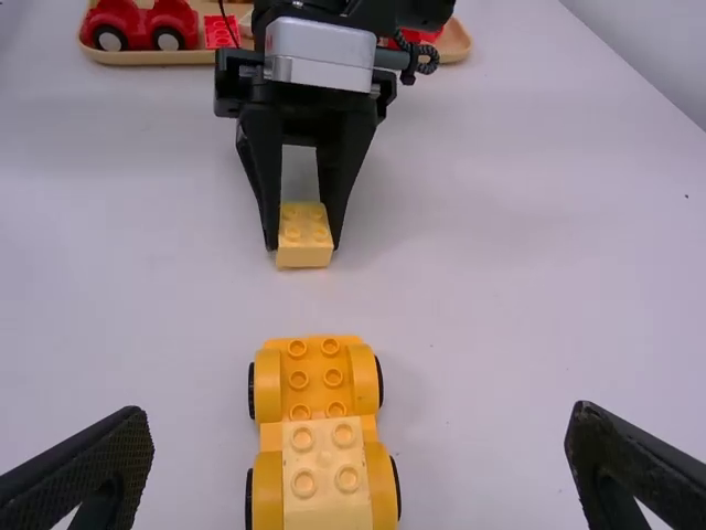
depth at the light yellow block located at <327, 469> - 0.16 meters
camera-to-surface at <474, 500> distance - 0.20 meters
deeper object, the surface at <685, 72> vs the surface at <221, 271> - The surface at <685, 72>
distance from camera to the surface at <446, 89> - 0.41 meters
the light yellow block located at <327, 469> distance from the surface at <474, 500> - 0.08 meters
